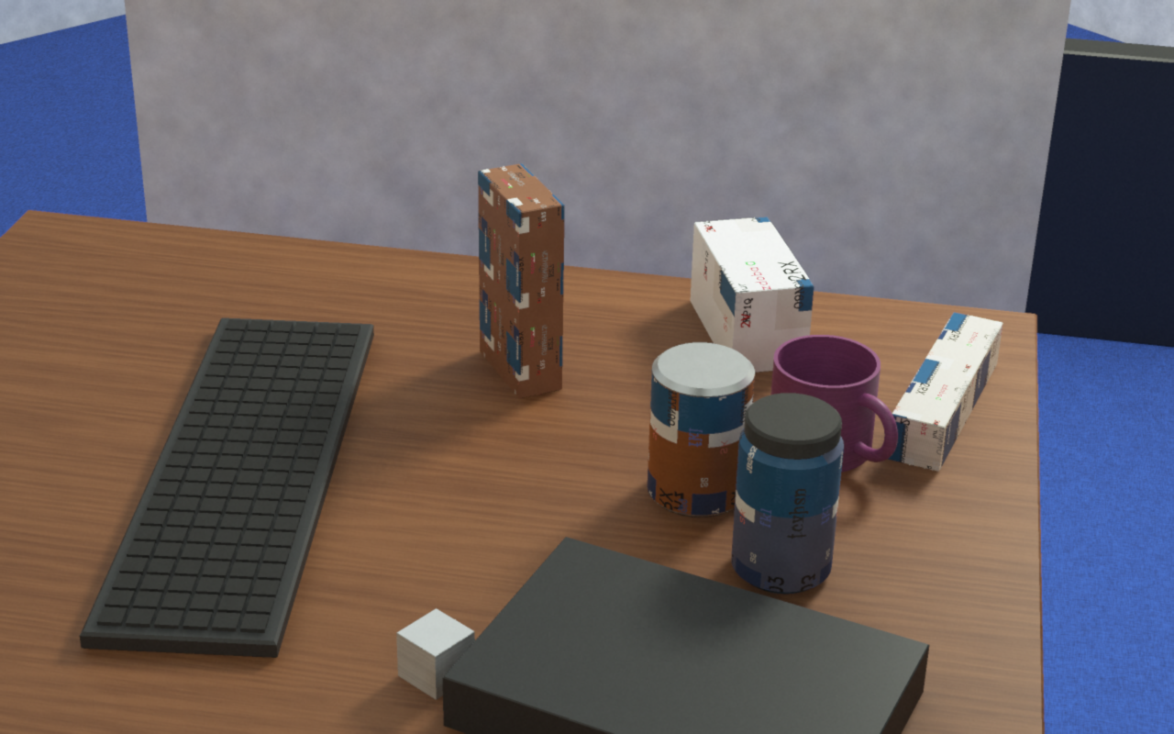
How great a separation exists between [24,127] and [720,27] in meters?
2.654

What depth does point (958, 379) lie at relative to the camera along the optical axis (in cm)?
153.8

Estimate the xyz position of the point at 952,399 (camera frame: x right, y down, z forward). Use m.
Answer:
(0.281, 0.025, 1.511)

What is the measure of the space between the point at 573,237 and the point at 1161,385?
1.626 m

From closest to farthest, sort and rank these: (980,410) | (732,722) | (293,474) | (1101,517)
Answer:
(732,722) < (293,474) < (980,410) < (1101,517)

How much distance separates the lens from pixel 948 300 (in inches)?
80.76

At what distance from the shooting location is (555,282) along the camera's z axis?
60.59 inches

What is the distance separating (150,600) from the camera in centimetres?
131.1

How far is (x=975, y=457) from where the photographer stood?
1.515 metres

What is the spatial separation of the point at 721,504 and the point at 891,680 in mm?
251

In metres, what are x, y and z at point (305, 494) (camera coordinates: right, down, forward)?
(-0.204, 0.092, 1.424)

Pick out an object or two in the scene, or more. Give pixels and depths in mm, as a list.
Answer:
- keyboard (235, 494): 1422 mm
- box (521, 279): 1524 mm

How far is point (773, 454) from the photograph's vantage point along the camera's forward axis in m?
1.302

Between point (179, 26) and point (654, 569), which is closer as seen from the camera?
point (654, 569)

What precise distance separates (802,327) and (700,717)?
0.502 metres

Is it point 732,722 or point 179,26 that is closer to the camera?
point 732,722

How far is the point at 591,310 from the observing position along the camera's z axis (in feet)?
5.610

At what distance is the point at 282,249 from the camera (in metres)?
1.801
